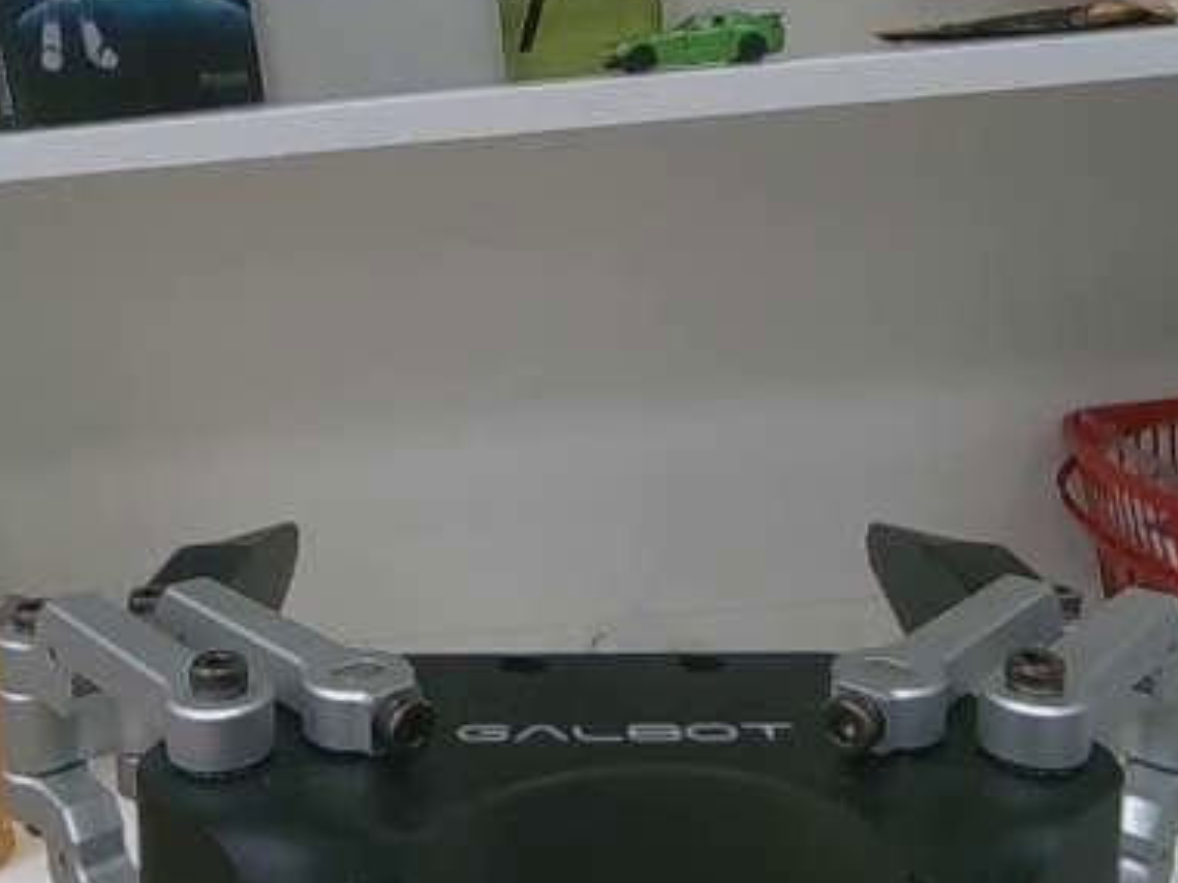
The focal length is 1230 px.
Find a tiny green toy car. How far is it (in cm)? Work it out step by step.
Position in the image: (708, 35)
Endpoints: (614, 48), (783, 33)
Apparent size = sqrt((783 - 614)**2 + (48 - 33)**2) = 170 px
Actual size ~ 7.5 cm
Depth = focal length * actual size / apparent size = 1230 * 7.5 / 170 = 54.3 cm
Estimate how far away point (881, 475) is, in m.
0.752
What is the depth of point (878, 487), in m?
0.753
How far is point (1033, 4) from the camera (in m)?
0.702
